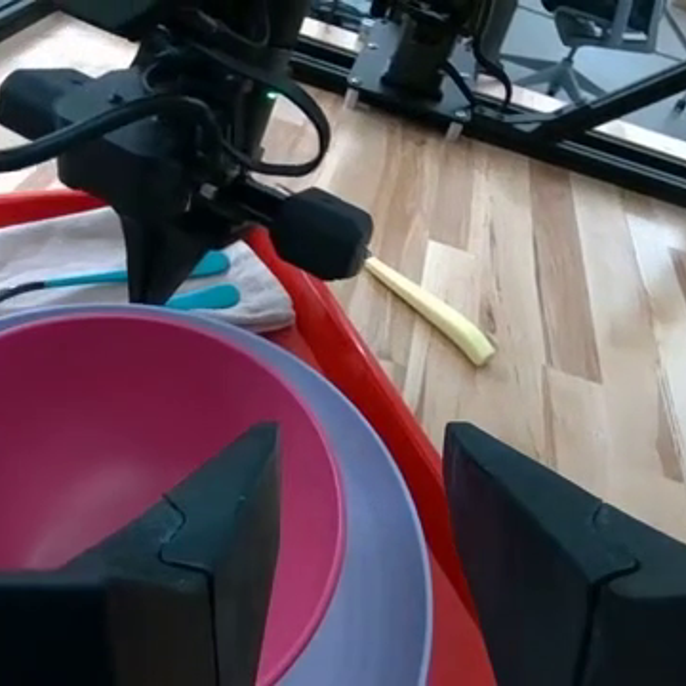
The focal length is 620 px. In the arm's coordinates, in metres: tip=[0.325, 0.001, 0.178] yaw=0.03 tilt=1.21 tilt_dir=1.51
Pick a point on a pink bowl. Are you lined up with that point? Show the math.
Pink bowl: at (33, 444)
Where the gripper would land if lowered straight down: (278, 664)
Error right in the picture: about -0.094 m
Error up in the picture: about 0.084 m
Picture right, in the arm's axes = (cos(yaw), sin(yaw)) = (cos(0.03), sin(0.03)) = (1.000, 0.030)
Picture up, in the arm's axes = (-sin(yaw), cos(yaw)) = (-0.030, 1.000)
Move = error right * picture right + error up * picture up = -0.094 * (1.000, 0.030) + 0.084 * (-0.030, 1.000) = (-0.097, 0.081) m
New position = tip + move = (0.325, 0.001) + (-0.097, 0.081) = (0.228, 0.082) m
Distance to move = sqrt((-0.097)^2 + 0.081^2) = 0.126 m
Lined up (within 0.02 m)? 0.126 >= 0.02, so no
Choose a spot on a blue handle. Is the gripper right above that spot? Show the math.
Blue handle: at (220, 296)
Where the gripper would land if lowered straight down: (278, 664)
Error right in the picture: about -0.035 m
Error up in the picture: about 0.230 m
Picture right, in the arm's axes = (cos(yaw), sin(yaw)) = (cos(0.03), sin(0.03)) = (1.000, 0.030)
Picture up, in the arm's axes = (-sin(yaw), cos(yaw)) = (-0.030, 1.000)
Move = error right * picture right + error up * picture up = -0.035 * (1.000, 0.030) + 0.230 * (-0.030, 1.000) = (-0.042, 0.229) m
New position = tip + move = (0.325, 0.001) + (-0.042, 0.229) = (0.283, 0.230) m
Distance to move = sqrt((-0.042)^2 + 0.229^2) = 0.233 m
Lined up (within 0.02 m)? 0.233 >= 0.02, so no
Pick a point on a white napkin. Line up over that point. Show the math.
White napkin: at (63, 246)
Where the gripper would land if lowered straight down: (278, 664)
Error right in the picture: about -0.133 m
Error up in the picture: about 0.254 m
Picture right, in the arm's axes = (cos(yaw), sin(yaw)) = (cos(0.03), sin(0.03)) = (1.000, 0.030)
Picture up, in the arm's axes = (-sin(yaw), cos(yaw)) = (-0.030, 1.000)
Move = error right * picture right + error up * picture up = -0.133 * (1.000, 0.030) + 0.254 * (-0.030, 1.000) = (-0.141, 0.250) m
New position = tip + move = (0.325, 0.001) + (-0.141, 0.250) = (0.184, 0.251) m
Distance to move = sqrt((-0.141)^2 + 0.250^2) = 0.287 m
Lined up to begin with (within 0.02 m)? 0.287 >= 0.02, so no
